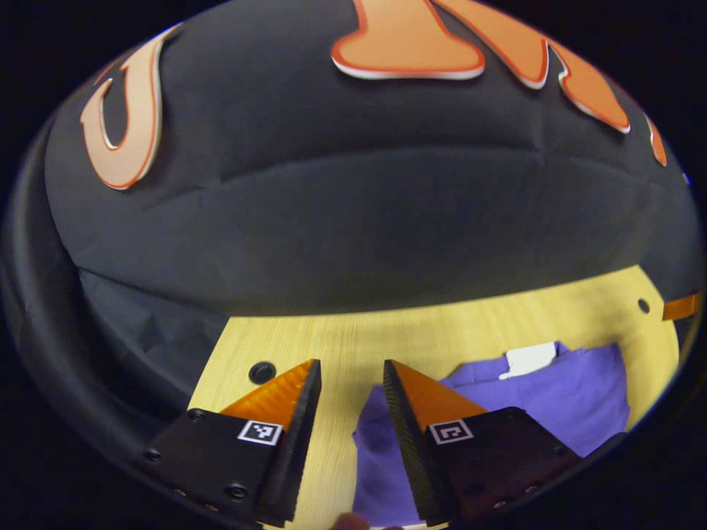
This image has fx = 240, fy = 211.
pixel (485, 294) rearward offset from pixel (510, 358) - 2.5 inches
depth to the wooden table at (439, 331) - 14.9 inches
depth reading for pixel (435, 285) - 13.2 inches
